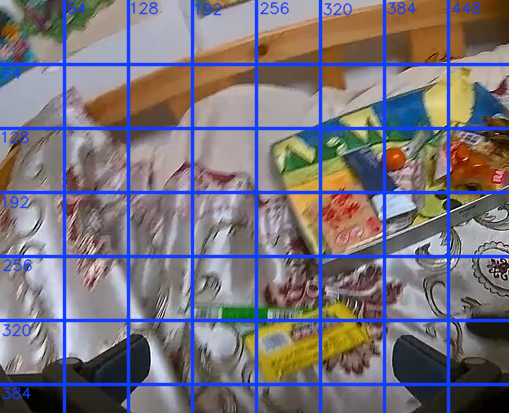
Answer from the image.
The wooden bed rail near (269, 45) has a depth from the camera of 60.9 cm.
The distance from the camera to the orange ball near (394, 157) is 48.3 cm.
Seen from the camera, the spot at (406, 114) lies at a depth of 56.7 cm.
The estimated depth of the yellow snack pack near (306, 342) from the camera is 33.0 cm.
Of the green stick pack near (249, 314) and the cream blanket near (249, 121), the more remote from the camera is the cream blanket.
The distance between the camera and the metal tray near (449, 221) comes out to 39.8 cm.
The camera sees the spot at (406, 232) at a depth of 39.2 cm.
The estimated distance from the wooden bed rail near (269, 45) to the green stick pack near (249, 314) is 45.7 cm.
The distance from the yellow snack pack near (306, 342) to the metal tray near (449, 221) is 21.8 cm.
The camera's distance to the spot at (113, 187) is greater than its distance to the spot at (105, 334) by 19.0 cm.
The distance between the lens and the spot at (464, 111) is 53.4 cm.
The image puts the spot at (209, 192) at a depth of 50.7 cm.
